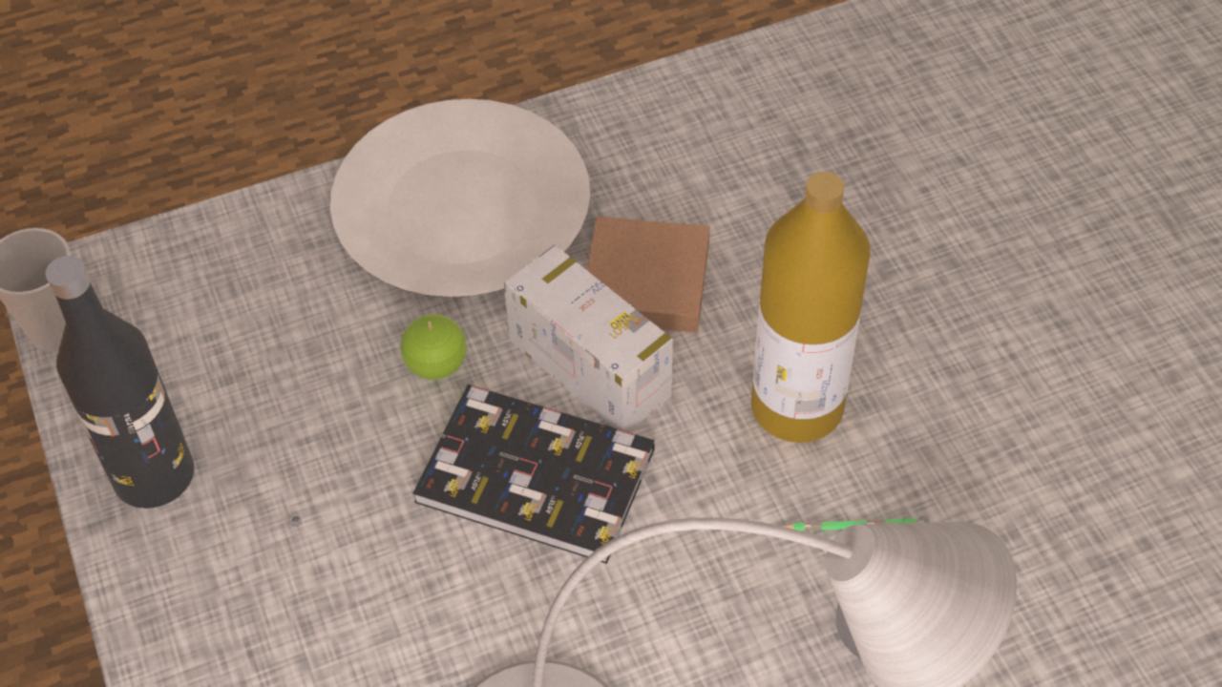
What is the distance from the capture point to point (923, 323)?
1691 mm

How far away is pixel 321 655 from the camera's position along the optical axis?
58.83 inches

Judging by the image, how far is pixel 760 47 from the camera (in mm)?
1916

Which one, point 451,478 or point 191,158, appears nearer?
point 451,478

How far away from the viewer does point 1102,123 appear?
1841mm

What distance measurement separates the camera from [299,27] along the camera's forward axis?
9.392 ft

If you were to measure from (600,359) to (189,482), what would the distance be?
1.299 feet

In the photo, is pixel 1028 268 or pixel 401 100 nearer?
pixel 1028 268

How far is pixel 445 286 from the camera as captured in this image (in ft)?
5.59

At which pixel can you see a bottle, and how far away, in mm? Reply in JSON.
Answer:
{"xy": [809, 314], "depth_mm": 1453}

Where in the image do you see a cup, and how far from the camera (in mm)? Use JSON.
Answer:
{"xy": [29, 274], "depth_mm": 1673}

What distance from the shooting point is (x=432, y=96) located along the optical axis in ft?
9.07

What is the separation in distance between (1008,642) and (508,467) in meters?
0.47

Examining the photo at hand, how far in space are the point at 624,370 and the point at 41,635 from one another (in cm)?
105.7

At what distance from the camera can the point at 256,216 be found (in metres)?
1.78

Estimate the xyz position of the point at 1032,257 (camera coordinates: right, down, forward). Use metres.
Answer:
(0.421, -0.086, 1.737)

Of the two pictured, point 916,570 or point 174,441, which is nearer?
point 916,570

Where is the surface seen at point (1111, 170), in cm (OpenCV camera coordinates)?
(51.9, -18.0, 180.3)

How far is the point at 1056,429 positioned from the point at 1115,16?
56.6 cm
